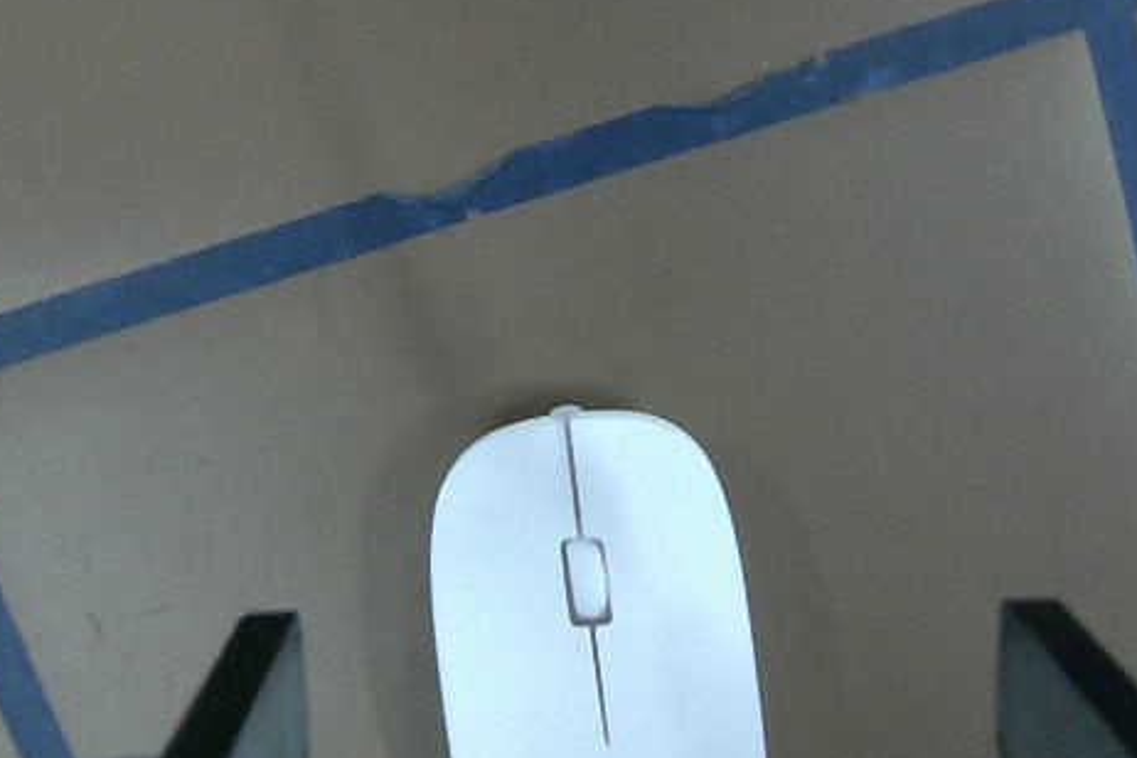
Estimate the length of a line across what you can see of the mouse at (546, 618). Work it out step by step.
True size ≈ 5.7 cm
Edges: (434, 630), (747, 599)
Apparent size = √((747 - 434)² + (630 - 599)²) = 315 px
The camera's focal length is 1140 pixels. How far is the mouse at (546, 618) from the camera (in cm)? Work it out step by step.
Distance = focal length · true size / apparent size = 1140 · 5.7 / 315 = 20.6 cm
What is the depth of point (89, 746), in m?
0.231
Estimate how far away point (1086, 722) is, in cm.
12.0
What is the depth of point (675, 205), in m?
0.214
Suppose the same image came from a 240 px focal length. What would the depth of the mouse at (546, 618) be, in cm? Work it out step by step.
Distance = focal length · true size / apparent size = 240 · 5.7 / 315 = 4.3 cm
